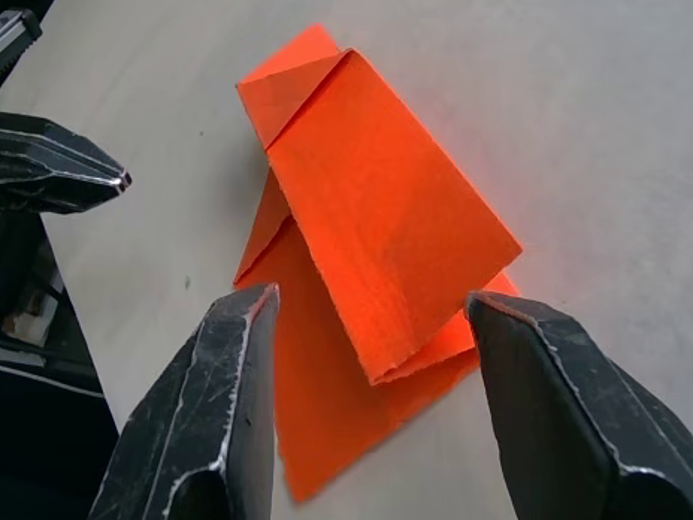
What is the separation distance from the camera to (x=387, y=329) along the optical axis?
0.407ft

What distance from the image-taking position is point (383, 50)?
0.187m

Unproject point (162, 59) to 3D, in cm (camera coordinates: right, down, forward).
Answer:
(-10.1, -10.9, 31.0)

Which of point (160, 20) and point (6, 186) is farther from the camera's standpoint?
point (160, 20)

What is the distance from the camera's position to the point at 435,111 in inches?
6.41

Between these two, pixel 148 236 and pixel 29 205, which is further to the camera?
pixel 148 236

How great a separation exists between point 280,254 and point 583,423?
0.127 metres

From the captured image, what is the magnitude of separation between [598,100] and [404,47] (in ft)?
0.231

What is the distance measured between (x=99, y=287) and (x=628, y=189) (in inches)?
8.69

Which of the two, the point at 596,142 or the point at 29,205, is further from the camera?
the point at 29,205

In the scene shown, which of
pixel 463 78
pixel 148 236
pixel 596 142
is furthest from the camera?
pixel 148 236

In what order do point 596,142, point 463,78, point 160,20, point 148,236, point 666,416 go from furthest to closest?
point 160,20 > point 148,236 > point 463,78 > point 596,142 > point 666,416

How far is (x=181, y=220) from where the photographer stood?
0.234 m

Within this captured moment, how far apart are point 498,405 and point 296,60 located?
0.407ft

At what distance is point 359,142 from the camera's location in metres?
0.146

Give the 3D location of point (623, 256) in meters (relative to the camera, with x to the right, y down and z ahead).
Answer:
(0.055, -0.001, 0.115)

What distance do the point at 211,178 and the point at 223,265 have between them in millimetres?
43

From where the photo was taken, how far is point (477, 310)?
0.327 ft

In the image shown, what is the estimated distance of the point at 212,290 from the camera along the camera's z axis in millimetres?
205

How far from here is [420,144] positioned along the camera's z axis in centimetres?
13.5

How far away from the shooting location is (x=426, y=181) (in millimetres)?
131

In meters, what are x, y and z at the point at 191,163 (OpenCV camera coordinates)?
(-0.066, -0.041, 0.245)

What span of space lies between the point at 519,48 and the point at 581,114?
3.0 cm
